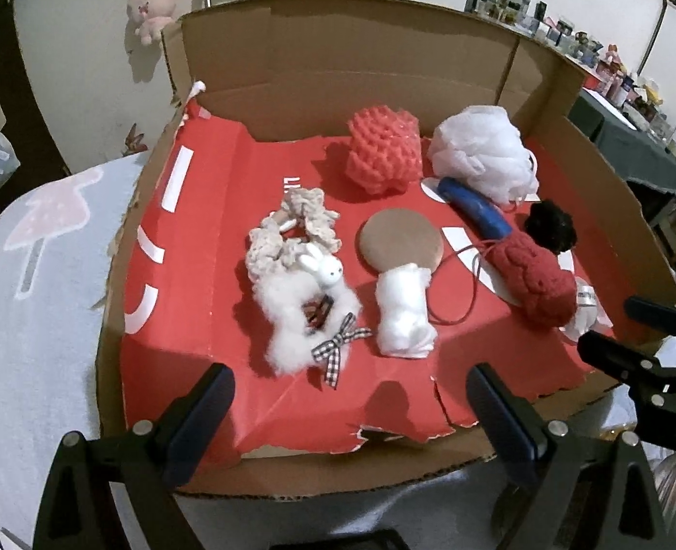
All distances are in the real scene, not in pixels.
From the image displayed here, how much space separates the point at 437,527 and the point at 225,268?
18.9cm

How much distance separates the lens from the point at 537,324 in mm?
167

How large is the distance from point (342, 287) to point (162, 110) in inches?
47.98

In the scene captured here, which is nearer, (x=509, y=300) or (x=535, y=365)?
(x=535, y=365)

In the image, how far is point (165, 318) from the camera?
13.1cm

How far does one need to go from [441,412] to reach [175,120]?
0.240 meters

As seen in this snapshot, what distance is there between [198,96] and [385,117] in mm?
152

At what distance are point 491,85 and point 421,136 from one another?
0.303 ft

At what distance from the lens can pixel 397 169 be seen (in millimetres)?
182

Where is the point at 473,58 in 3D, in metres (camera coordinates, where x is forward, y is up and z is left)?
(0.189, 0.192, -0.117)

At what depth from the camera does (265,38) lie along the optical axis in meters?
0.164

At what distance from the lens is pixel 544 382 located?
0.142 m

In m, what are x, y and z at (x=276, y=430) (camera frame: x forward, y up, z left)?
(0.129, -0.075, 0.031)

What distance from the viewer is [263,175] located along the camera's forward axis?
8.79 inches

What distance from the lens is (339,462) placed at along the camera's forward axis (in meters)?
0.112

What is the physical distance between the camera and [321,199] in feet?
0.600

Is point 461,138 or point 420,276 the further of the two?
point 461,138

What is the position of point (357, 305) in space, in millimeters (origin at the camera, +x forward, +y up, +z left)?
(154, -16, -10)

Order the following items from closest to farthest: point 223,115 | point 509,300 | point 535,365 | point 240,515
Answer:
1. point 240,515
2. point 535,365
3. point 509,300
4. point 223,115

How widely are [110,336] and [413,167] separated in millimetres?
194

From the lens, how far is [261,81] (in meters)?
0.196

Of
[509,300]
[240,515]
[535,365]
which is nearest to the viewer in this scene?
[240,515]

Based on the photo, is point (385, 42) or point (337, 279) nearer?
point (337, 279)
